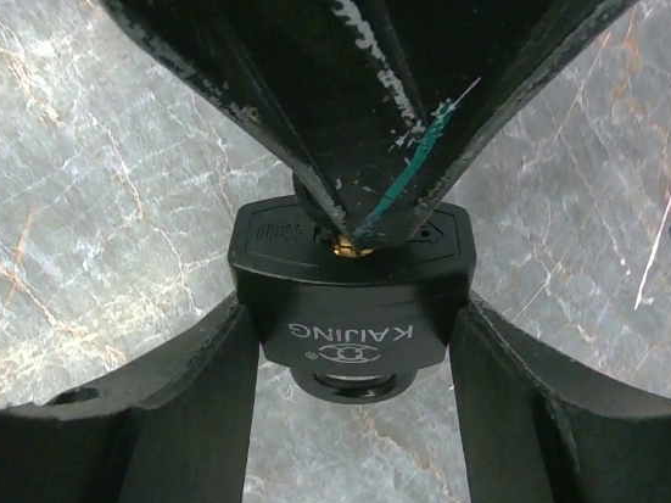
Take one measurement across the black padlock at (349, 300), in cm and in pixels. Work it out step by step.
True size ≈ 5.4 cm
Endpoints: (238, 295), (462, 306)
Apparent size = √((462 − 238)² + (306 − 295)²) = 224 px
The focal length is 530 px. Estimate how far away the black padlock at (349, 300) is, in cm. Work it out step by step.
Depth = focal length × true size / apparent size = 530 × 5.4 / 224 = 12.8 cm
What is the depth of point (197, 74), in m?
0.067
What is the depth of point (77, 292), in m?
0.219
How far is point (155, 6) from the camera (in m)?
0.059
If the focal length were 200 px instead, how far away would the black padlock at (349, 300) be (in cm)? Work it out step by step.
Depth = focal length × true size / apparent size = 200 × 5.4 / 224 = 4.8 cm
